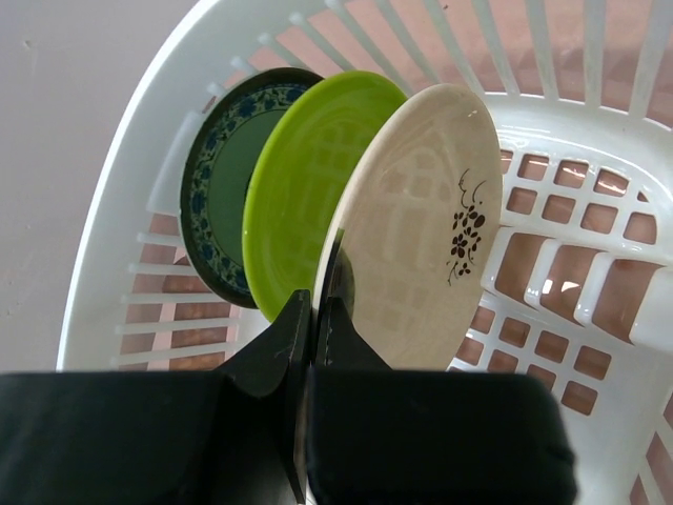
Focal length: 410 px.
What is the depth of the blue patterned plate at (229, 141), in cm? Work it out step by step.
Real size ≈ 12.4 cm
Opposite edges: (206, 284), (268, 70)
Apparent size = √((268 - 206)² + (284 - 70)²) = 223 px
Distance = focal length · real size / apparent size = 410 · 12.4 / 223 = 22.8 cm
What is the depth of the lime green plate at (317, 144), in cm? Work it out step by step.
Real size ≈ 12.0 cm
Opposite edges: (251, 292), (360, 71)
Apparent size = √((360 - 251)² + (292 - 71)²) = 246 px
Distance = focal length · real size / apparent size = 410 · 12.0 / 246 = 20.0 cm
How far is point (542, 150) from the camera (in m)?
0.26
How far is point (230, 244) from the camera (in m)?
0.26
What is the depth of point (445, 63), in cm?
23.1
